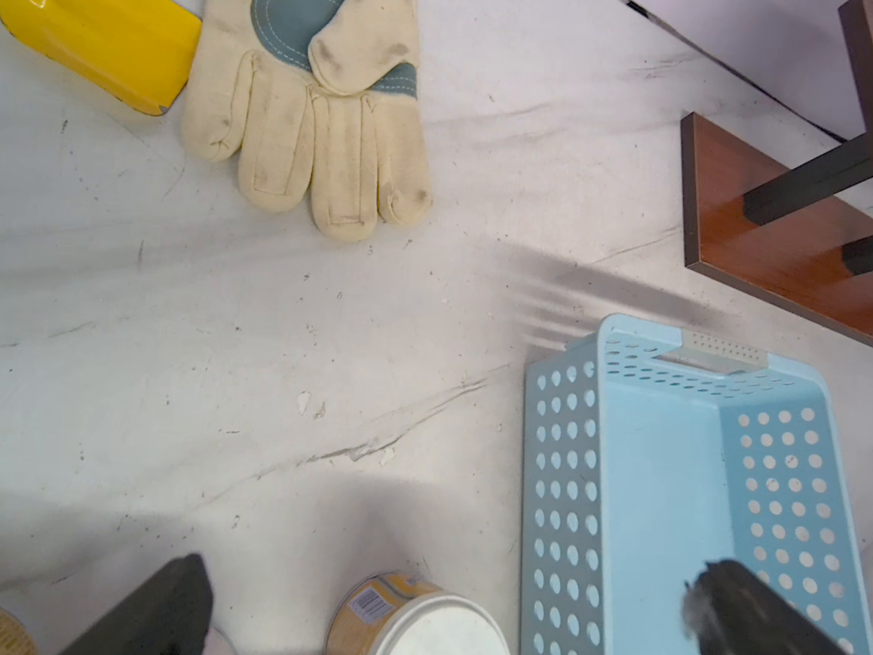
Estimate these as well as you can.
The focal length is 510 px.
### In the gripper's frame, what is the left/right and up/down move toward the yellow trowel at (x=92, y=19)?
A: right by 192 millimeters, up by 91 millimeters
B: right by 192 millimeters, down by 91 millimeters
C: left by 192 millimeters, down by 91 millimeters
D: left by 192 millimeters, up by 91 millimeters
D

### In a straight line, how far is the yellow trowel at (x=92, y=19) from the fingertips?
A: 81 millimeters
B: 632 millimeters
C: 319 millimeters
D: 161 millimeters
C

